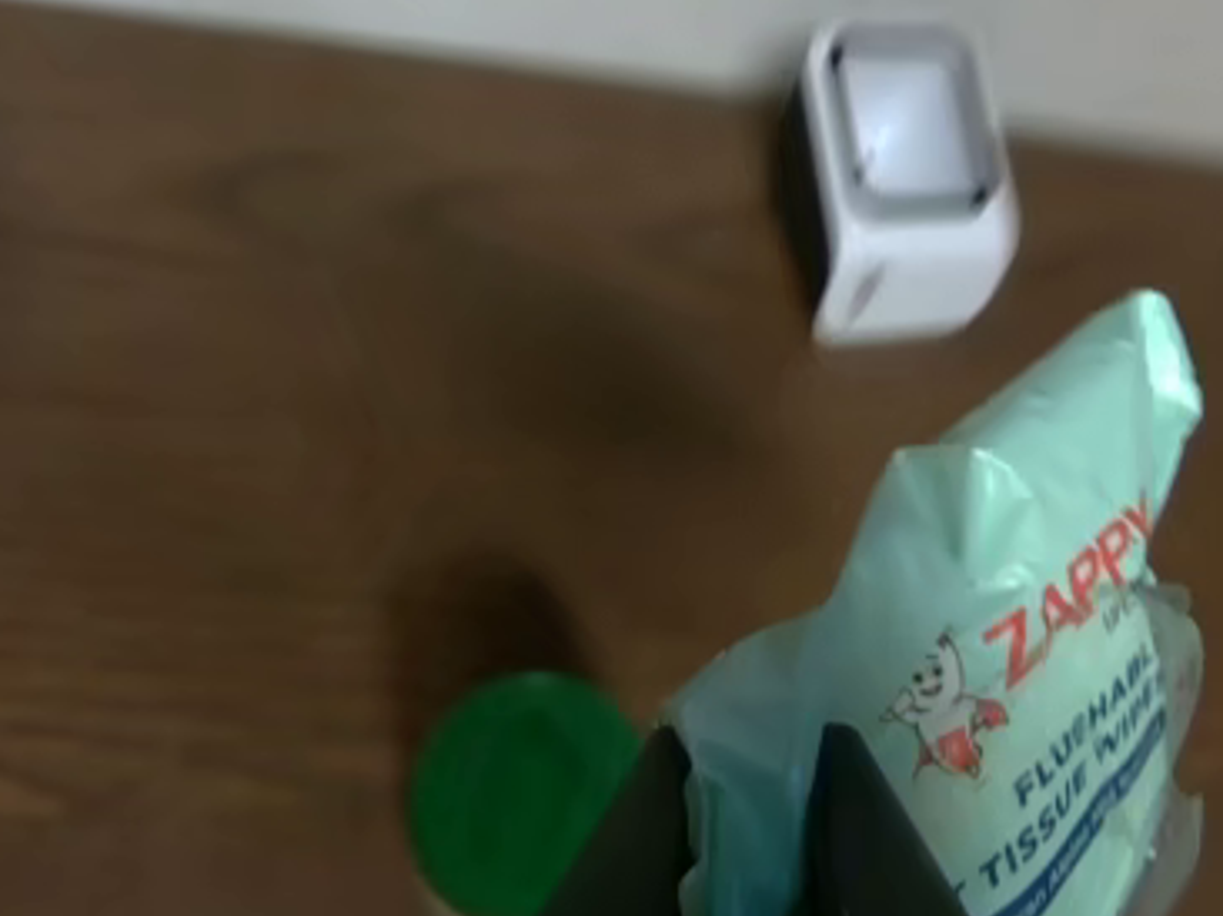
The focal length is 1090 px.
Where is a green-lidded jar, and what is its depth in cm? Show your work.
Location: (529, 757)
Edge pixels: (438, 900), (576, 678)
Apparent size = √((576 − 438)² + (900 − 678)²) = 261 px
True size ≈ 6.7 cm
Distance = focal length × true size / apparent size = 1090 × 6.7 / 261 = 28.0 cm
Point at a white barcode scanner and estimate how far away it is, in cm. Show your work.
Location: (900, 188)
Edge pixels: (862, 22), (925, 336)
Apparent size = √((925 − 862)² + (336 − 22)²) = 320 px
True size ≈ 15.0 cm
Distance = focal length × true size / apparent size = 1090 × 15.0 / 320 = 51.1 cm
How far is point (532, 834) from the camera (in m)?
0.291
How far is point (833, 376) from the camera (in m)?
0.501
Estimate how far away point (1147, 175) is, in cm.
64.3
